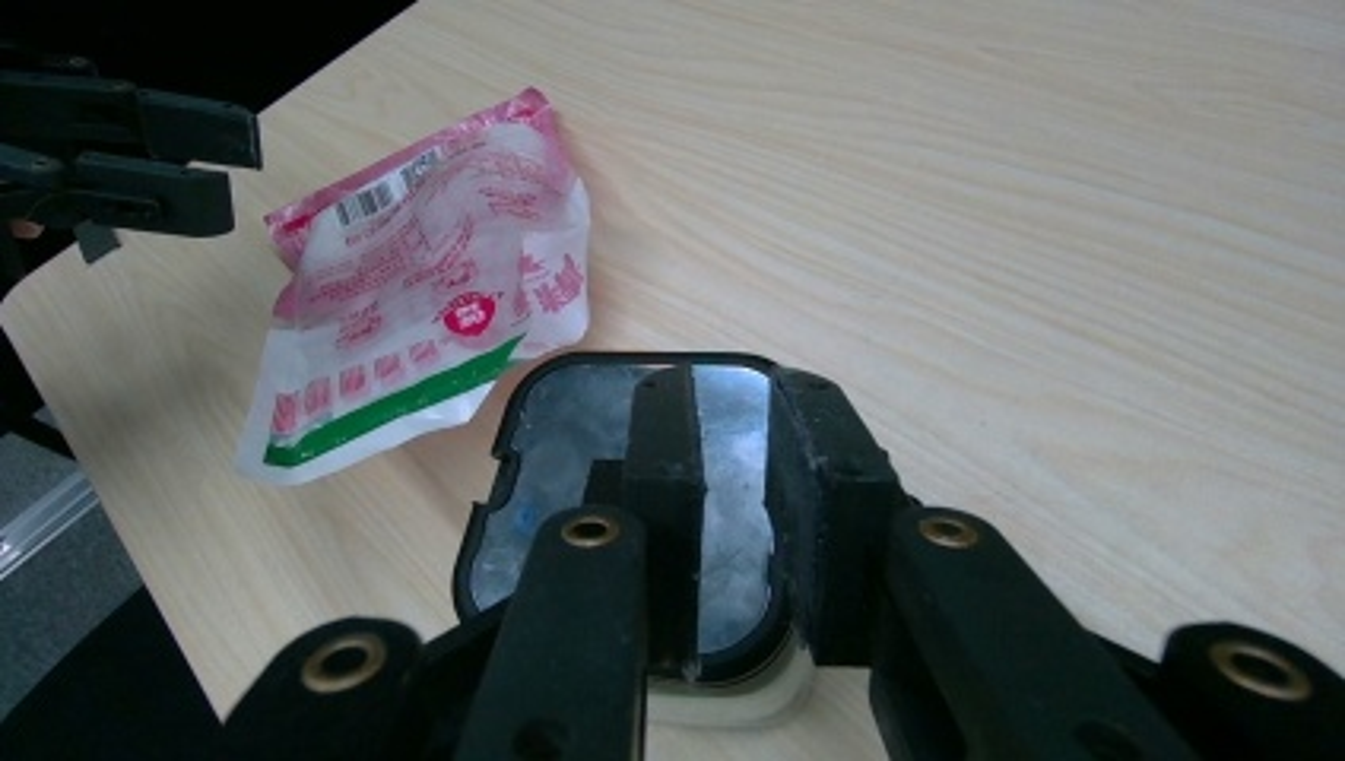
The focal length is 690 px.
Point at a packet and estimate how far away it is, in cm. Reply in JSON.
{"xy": [436, 245], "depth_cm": 29.1}
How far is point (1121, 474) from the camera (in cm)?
21.4
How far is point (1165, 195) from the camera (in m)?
0.267
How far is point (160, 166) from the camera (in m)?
0.223
